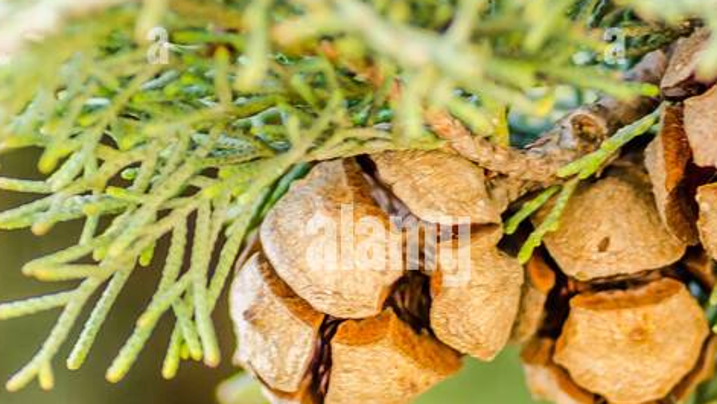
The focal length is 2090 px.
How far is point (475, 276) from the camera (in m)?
0.202
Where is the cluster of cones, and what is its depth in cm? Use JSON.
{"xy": [617, 234], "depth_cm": 20.7}
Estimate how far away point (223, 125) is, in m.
0.206
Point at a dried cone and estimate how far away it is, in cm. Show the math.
Location: (375, 285)
Opposite edges: (254, 374), (504, 189)
Size in pixels = √((504 - 254)² + (374 - 189)²) = 311 px
True size ≈ 3.0 cm
Distance from the camera = focal length × true size / size in pixels = 2090 × 3.0 / 311 = 20.2 cm
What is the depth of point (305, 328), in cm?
20.4
